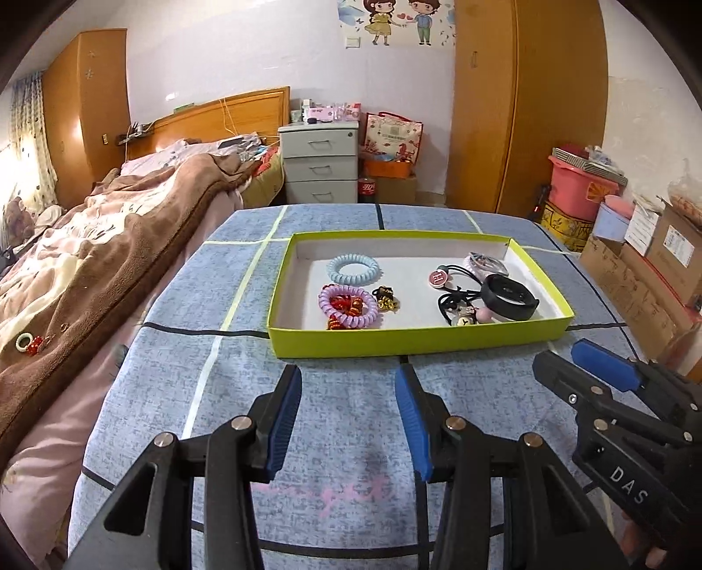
delta depth pixel 434,309 vs pixel 146,415?
(A) 19.4 centimetres
(B) 9.1 centimetres
(C) 88.1 centimetres
(D) 41.3 centimetres
B
Please tell me whether pixel 182,443 or pixel 305,121 is farther from the camera.
(A) pixel 305,121
(B) pixel 182,443
A
Estimate the distance from the camera to pixel 143,389.
(A) 11.4 centimetres
(B) 16.9 centimetres
(C) 36.7 centimetres
(D) 24.9 centimetres
B
What's the as-the-crow-flies distance from pixel 449,139 to pixel 434,309?
(A) 114.6 centimetres
(B) 174.5 centimetres
B
I want to know how far pixel 449,139 is from the camera.
(A) 250.6 centimetres
(B) 146.5 centimetres
B
